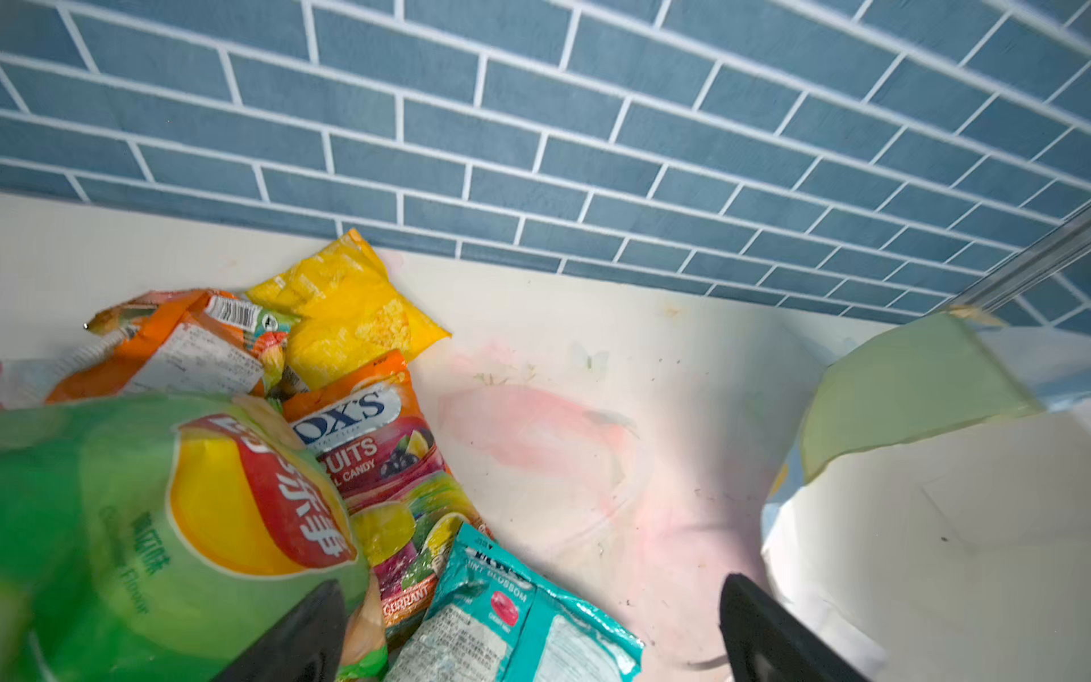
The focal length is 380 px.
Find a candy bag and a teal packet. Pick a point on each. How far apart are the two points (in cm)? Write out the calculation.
Candy bag: pixel (358, 422), depth ~ 24.9 cm
Teal packet: pixel (506, 626), depth ~ 20.2 cm
Gap across the image ~ 13.7 cm
Depth gap = 24.9 - 20.2 = 4.7 cm
Distance = sqrt(gap across the image**2 + depth gap**2) = sqrt(13.7**2 + 4.7**2) = 14.5 cm
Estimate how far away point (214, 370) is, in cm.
22.6
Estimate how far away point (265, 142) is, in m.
0.323
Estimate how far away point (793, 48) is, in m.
0.310
